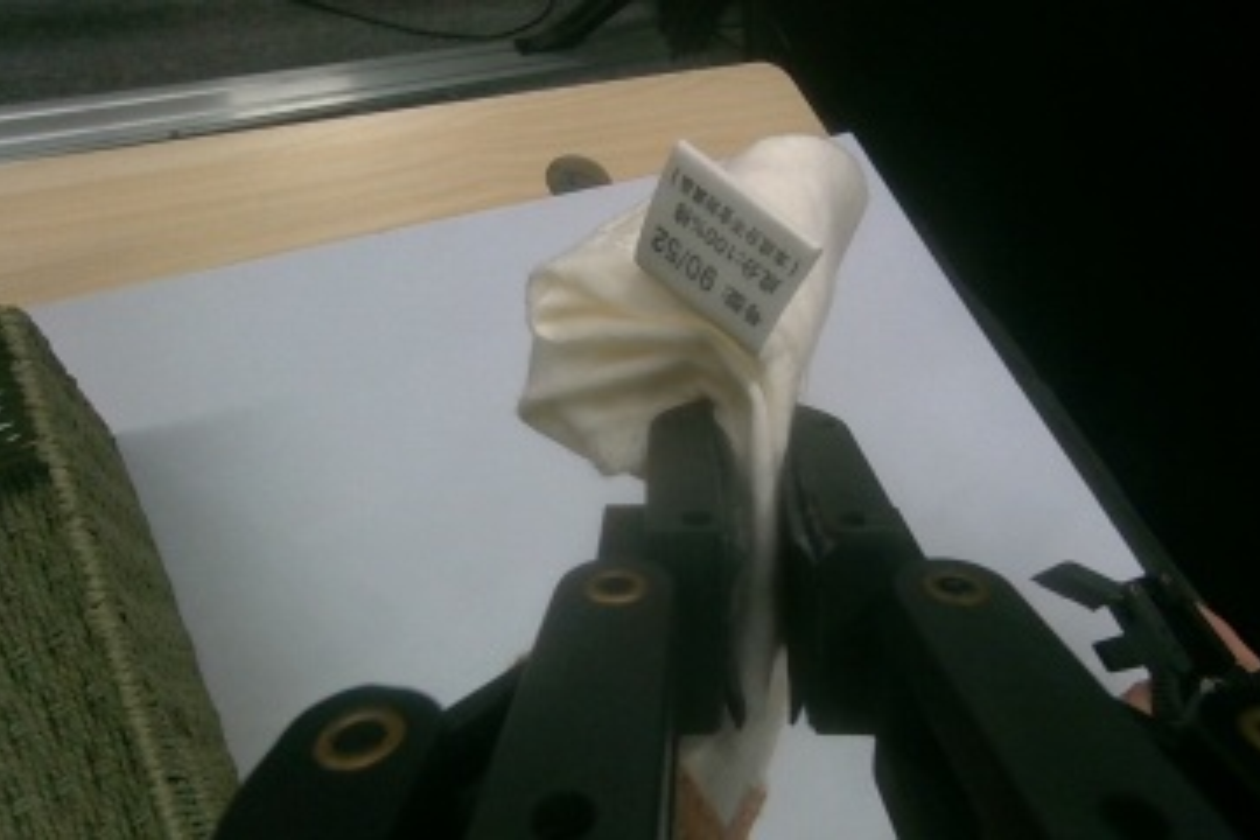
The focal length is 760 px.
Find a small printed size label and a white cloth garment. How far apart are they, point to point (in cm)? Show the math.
Small printed size label: pixel (722, 253), depth ≈ 9.2 cm
White cloth garment: pixel (628, 358), depth ≈ 10.8 cm
Gap across the image ≈ 1.7 cm
Depth gap = 10.8 - 9.2 = 1.6 cm
Straight-line distance = √(gap across the image² + depth gap²) = √(1.7² + 1.6²) = 2.3 cm
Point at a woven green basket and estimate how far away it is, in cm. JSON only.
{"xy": [78, 754], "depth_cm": 29.8}
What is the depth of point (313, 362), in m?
0.40
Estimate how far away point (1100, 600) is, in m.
0.40
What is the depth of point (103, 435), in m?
0.32
